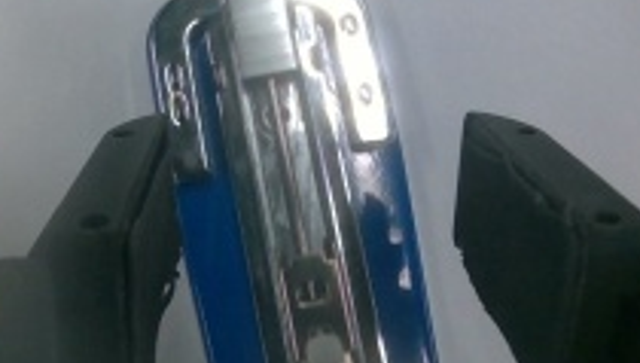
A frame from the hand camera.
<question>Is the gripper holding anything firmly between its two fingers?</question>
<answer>No, the fingers are open, with a clear gap between the right finger and the object in the middle.</answer>
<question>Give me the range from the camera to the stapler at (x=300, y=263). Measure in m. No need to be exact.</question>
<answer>Maybe 0.14 m.</answer>
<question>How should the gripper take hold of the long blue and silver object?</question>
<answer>gently, across its long sides</answer>
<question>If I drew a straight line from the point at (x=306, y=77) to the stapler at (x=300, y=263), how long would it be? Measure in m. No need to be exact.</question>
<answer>Around 0.04 m.</answer>
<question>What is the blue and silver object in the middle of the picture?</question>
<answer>a stapler</answer>
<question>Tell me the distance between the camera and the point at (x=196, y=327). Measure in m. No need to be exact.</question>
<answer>Around 0.16 m.</answer>
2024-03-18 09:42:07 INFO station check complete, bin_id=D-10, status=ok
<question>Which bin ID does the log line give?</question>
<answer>The log line gives the bin ID as D-10.</answer>
